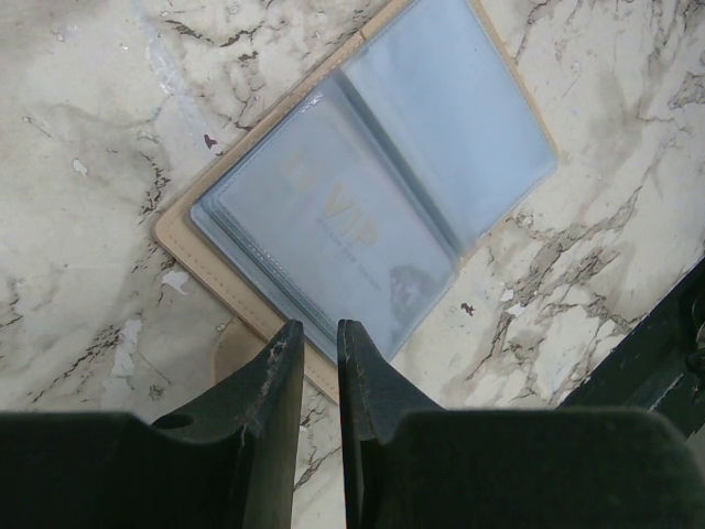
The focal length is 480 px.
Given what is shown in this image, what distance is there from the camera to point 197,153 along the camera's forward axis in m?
0.154

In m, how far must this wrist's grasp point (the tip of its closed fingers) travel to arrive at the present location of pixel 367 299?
0.036

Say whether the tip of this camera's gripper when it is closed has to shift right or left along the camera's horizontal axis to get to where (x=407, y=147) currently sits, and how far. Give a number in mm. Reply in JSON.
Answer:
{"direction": "right", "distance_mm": 30}

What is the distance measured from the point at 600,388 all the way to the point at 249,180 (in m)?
0.252

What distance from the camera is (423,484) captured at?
0.104 feet

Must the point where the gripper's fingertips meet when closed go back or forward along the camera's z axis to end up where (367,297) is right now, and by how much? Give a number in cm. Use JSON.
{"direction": "forward", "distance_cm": 3.2}

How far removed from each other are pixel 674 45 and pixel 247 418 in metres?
0.324

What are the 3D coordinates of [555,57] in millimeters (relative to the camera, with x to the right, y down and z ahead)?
(98, -99, 229)

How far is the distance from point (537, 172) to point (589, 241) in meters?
0.076

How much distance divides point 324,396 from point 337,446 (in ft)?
0.082

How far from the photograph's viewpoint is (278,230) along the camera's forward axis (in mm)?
160

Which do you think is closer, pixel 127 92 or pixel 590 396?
pixel 127 92

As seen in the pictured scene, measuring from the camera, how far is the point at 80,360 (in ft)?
0.475

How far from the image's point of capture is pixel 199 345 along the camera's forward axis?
163 mm

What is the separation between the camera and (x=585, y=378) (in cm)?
28.0

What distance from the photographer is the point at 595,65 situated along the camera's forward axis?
24.4cm

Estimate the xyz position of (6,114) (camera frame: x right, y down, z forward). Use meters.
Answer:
(-0.094, -0.041, 0.127)

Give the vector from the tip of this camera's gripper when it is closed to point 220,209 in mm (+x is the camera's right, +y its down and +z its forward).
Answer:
(-32, -37, -1)

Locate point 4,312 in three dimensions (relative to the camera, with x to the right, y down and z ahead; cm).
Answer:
(-9.9, 1.4, 13.3)

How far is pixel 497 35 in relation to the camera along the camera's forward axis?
0.678ft

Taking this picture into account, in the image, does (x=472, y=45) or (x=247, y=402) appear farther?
(x=472, y=45)

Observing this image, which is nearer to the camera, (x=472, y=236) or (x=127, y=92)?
(x=127, y=92)

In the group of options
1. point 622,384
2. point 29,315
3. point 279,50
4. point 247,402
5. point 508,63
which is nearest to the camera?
point 247,402

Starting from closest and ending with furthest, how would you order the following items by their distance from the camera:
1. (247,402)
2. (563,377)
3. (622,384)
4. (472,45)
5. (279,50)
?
(247,402) < (279,50) < (472,45) < (563,377) < (622,384)

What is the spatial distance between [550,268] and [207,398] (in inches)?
8.26

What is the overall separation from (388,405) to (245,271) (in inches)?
3.57

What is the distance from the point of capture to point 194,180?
0.508 ft
